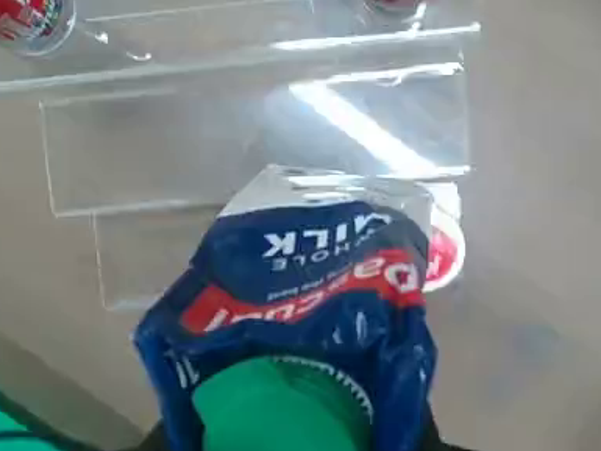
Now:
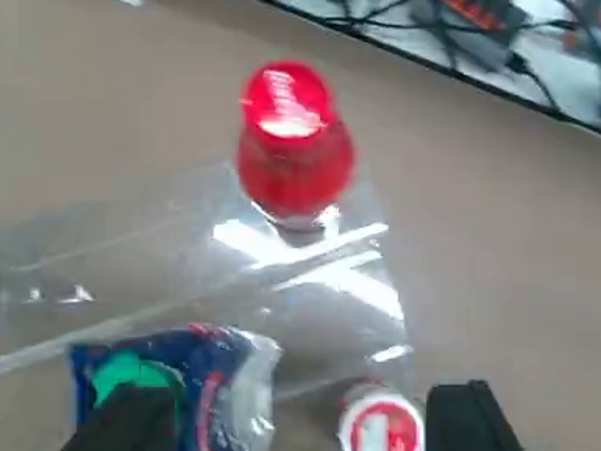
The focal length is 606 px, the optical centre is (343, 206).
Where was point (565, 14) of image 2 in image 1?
out of view
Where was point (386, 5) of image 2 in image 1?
out of view
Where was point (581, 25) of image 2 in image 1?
out of view
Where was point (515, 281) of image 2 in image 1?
[590, 143]
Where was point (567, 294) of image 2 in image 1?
out of view
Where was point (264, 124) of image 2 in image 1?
out of view
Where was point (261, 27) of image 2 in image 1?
out of view
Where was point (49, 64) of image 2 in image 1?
out of view
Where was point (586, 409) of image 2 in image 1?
out of view
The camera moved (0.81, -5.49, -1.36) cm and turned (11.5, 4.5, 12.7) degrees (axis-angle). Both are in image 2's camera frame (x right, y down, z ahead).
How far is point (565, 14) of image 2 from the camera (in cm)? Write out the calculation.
Same point in image 1: out of view, so can't triangulate
Depth ≈ 54.6 cm
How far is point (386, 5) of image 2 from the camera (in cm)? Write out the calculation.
Same point in image 1: out of view, so can't triangulate
Depth ≈ 54.5 cm
